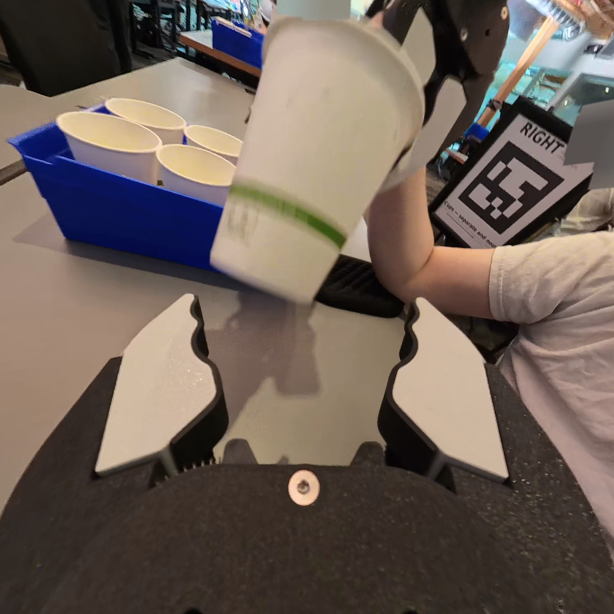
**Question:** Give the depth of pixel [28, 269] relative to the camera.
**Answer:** 10.1 inches

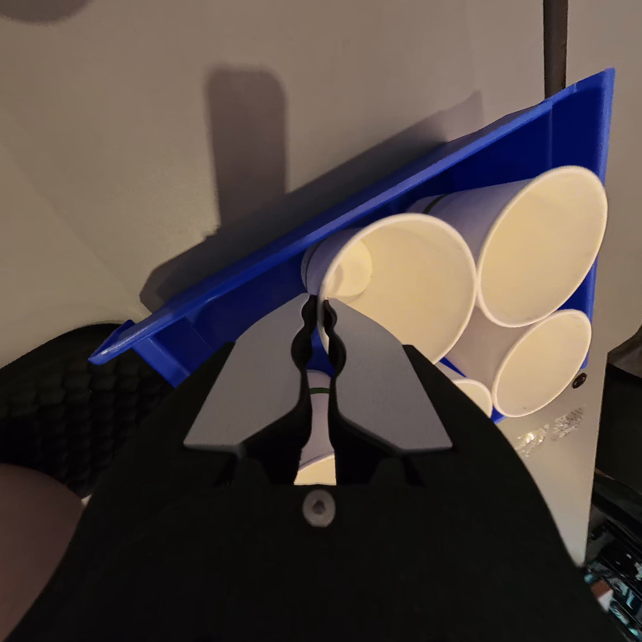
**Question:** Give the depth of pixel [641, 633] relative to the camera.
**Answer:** 130.7 inches

